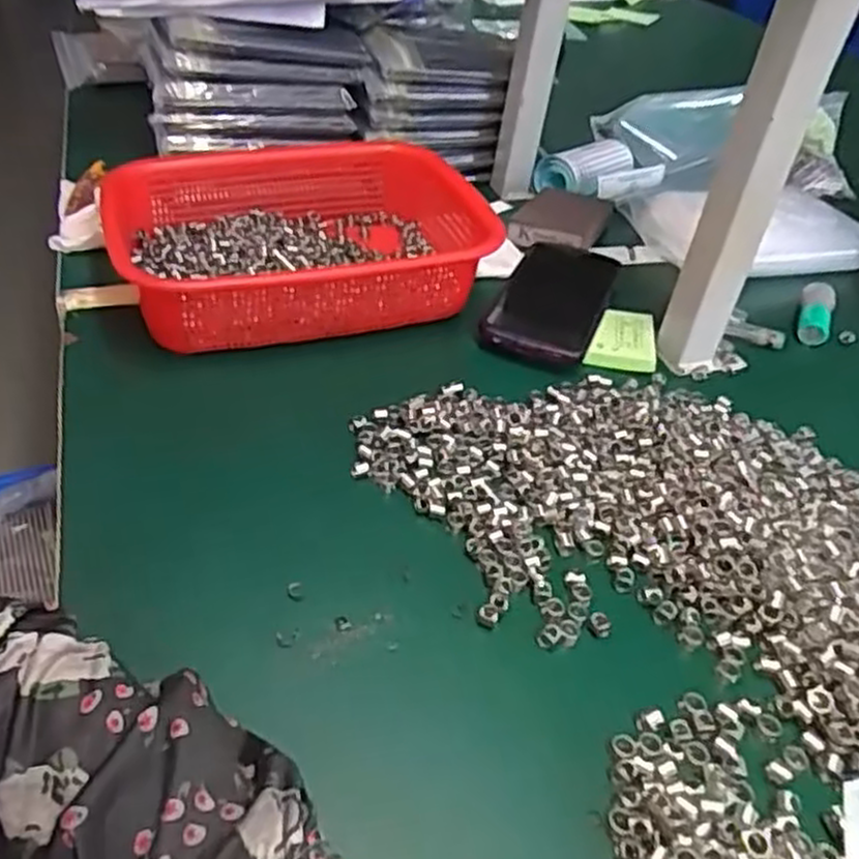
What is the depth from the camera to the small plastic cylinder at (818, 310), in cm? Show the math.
Edge pixels: (821, 281), (810, 347)
Actual size across the line of sight ≈ 5.2 cm
Apparent size = sqrt((821 - 810)^2 + (347 - 281)^2) = 67 px
Focal length ≈ 800 px
Depth = focal length * actual size / apparent size = 800 * 5.2 / 67 = 62.1 cm
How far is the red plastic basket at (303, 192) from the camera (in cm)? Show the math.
Edge pixels: (110, 265), (505, 228)
Actual size across the line of sight ≈ 31.5 cm
Apparent size = sqrt((505 - 110)^2 + (265 - 228)^2) = 397 px
Depth = focal length * actual size / apparent size = 800 * 31.5 / 397 = 63.5 cm
